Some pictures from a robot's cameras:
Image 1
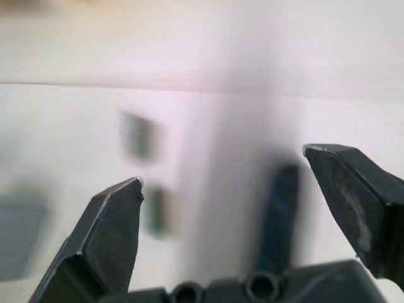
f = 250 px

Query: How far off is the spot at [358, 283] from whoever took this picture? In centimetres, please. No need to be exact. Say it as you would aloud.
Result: Five centimetres
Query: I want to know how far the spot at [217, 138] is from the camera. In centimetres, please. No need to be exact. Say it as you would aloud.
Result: Twenty-three centimetres
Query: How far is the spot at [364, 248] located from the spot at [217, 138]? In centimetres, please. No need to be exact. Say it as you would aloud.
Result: Seventeen centimetres
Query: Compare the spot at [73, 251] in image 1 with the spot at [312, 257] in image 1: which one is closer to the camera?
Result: The spot at [73, 251] in image 1
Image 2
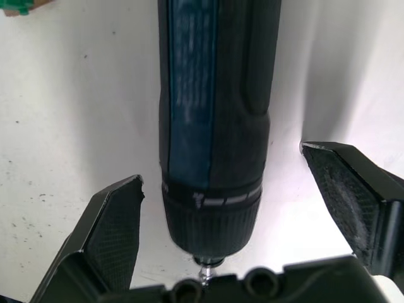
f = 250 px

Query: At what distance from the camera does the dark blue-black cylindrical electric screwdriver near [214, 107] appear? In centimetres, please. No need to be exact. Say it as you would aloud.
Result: Seven centimetres
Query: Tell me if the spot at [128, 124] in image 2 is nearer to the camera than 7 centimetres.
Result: No
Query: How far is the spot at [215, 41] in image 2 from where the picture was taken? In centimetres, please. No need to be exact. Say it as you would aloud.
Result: Six centimetres
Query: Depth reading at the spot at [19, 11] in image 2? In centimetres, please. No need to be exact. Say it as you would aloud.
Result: Ten centimetres
